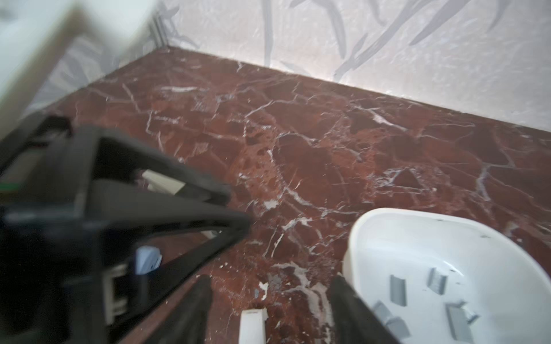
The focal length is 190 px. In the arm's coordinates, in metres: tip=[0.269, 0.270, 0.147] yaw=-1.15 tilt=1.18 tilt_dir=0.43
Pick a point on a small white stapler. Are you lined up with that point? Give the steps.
Small white stapler: at (252, 326)
Where the gripper would land if it went straight down: (269, 319)
Offset right in the picture: about -0.017 m
Offset up in the picture: about -0.006 m
Picture right, in the arm's axes = (cos(yaw), sin(yaw)) = (cos(-1.15), sin(-1.15)) = (0.408, -0.913)
Picture up, in the arm's axes = (-sin(yaw), cos(yaw)) = (0.913, 0.408)
Move = offset right * picture right + offset up * picture up = -0.017 * (0.408, -0.913) + (-0.006) * (0.913, 0.408) = (-0.012, 0.013) m
Target = tip + move = (0.269, 0.270) + (-0.012, 0.013) = (0.257, 0.283) m
Length of the move = sqrt((-0.012)^2 + 0.013^2) = 0.018 m
Lined up (within 0.02 m)? 0.018 < 0.02, so yes
